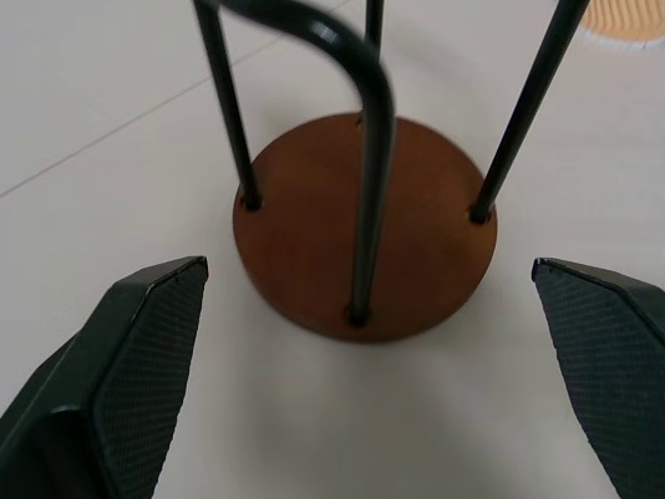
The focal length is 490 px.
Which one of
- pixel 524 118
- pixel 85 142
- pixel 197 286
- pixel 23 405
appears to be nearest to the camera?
pixel 23 405

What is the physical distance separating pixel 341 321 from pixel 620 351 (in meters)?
0.10

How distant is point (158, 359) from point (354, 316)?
0.323 feet

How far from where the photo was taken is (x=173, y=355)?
83mm

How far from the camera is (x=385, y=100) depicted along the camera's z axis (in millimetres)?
81

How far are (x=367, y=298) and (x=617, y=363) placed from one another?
8.9cm

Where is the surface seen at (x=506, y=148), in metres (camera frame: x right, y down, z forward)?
(0.055, -0.032, 0.157)

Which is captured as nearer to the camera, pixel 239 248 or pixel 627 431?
pixel 627 431

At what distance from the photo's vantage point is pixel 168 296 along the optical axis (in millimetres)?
81

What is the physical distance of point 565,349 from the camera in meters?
0.09

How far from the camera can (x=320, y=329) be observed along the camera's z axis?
173 mm

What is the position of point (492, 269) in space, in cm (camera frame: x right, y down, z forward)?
(6.3, 0.8, 19.5)

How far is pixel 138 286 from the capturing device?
77 mm

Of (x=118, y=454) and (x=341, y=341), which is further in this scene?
(x=341, y=341)

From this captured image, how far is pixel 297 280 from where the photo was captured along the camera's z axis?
0.18 metres

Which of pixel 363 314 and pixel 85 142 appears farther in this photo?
pixel 85 142

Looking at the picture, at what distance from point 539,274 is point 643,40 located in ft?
0.75

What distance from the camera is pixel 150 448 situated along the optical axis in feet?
0.24

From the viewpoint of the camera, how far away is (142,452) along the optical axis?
70mm

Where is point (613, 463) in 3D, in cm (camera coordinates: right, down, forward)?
(4.3, 3.3, 7.7)

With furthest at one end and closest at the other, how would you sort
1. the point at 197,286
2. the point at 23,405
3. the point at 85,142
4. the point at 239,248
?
the point at 85,142, the point at 239,248, the point at 197,286, the point at 23,405
